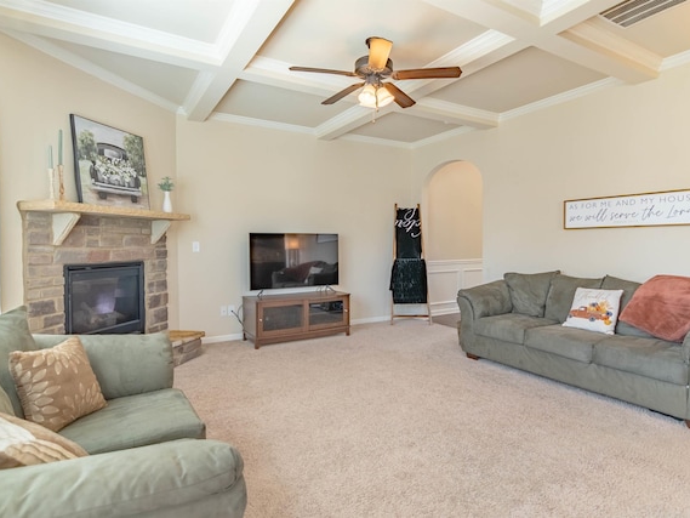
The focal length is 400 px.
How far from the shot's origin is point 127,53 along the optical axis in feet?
9.76

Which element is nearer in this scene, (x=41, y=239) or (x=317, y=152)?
(x=41, y=239)

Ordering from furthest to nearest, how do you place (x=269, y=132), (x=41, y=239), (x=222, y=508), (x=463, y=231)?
(x=463, y=231) > (x=269, y=132) > (x=41, y=239) > (x=222, y=508)

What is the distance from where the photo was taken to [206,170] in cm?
462

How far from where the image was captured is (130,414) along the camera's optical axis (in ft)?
5.66

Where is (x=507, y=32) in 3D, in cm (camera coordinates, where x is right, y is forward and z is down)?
(106, 263, -147)

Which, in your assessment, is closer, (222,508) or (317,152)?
(222,508)

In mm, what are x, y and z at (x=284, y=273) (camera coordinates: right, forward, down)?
(-728, 4862, 175)

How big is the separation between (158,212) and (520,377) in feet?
11.7

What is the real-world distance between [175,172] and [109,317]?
1676 mm

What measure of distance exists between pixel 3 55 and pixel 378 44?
249cm

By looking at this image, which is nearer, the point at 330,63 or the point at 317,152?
the point at 330,63

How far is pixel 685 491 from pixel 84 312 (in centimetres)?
411

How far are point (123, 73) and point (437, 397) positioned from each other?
3.77 metres

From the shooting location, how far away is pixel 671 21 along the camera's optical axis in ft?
9.18

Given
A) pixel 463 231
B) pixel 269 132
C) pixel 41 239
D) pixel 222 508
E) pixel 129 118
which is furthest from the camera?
pixel 463 231

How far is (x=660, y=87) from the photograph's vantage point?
3.47 metres

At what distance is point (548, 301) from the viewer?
3.89 meters

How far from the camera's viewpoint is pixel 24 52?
2.85 m

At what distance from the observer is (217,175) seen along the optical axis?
15.4 ft

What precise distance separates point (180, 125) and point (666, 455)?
4912 millimetres

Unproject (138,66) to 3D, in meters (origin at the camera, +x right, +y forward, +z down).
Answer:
(-1.72, 3.37, -1.60)

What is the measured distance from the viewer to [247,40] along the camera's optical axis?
8.99ft
